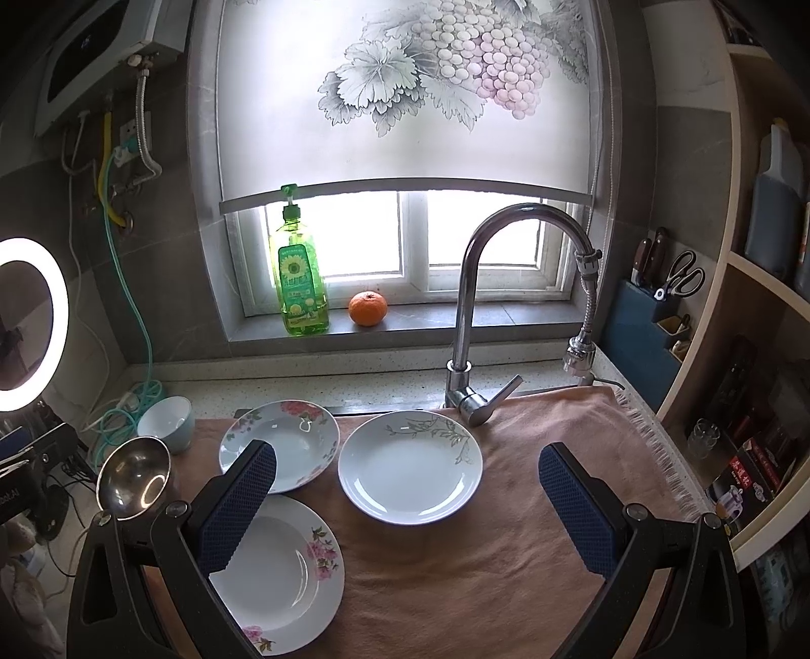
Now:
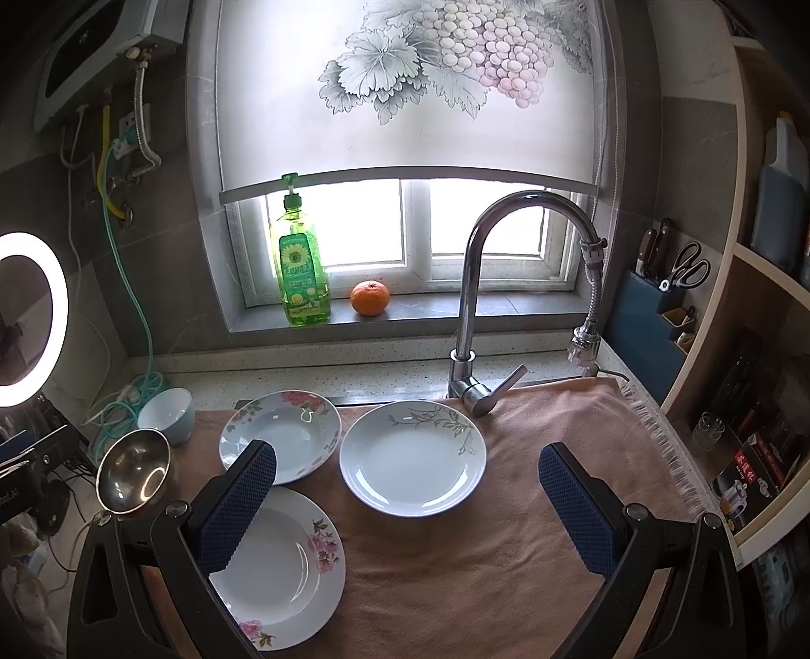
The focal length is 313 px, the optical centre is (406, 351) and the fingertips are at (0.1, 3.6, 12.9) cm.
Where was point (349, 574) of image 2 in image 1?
[348, 580]
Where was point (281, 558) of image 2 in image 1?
[281, 565]
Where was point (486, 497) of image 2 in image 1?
[482, 506]
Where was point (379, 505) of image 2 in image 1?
[377, 513]
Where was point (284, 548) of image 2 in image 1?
[284, 555]
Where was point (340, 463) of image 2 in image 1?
[338, 472]
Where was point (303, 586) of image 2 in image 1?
[303, 592]
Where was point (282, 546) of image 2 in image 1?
[281, 553]
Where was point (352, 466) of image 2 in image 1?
[350, 475]
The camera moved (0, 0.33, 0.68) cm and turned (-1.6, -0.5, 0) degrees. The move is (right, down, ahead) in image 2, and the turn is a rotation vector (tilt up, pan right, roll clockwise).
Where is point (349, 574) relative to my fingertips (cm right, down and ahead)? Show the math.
Same point in image 1: (348, 580)
Lens distortion: too large to triangulate
Depth ≈ 26.0 cm
Right of the camera ≈ -6.0 cm
Down from the camera ≈ 22.9 cm
From the fingertips = (right, down, depth) − fingertips = (-6.0, 22.9, 26.0) − (0.1, 3.6, 12.9) = (-6.1, 19.3, 13.1) cm
Is that point where the fingertips would close? no
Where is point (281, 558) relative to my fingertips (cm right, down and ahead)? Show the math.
Same point in image 1: (281, 565)
Lens distortion: too large to triangulate
Depth ≈ 26.1 cm
Right of the camera ≈ -13.4 cm
Down from the camera ≈ 22.0 cm
From the fingertips = (right, down, depth) − fingertips = (-13.4, 22.0, 26.1) − (0.1, 3.6, 12.9) = (-13.5, 18.4, 13.2) cm
Is that point where the fingertips would close? no
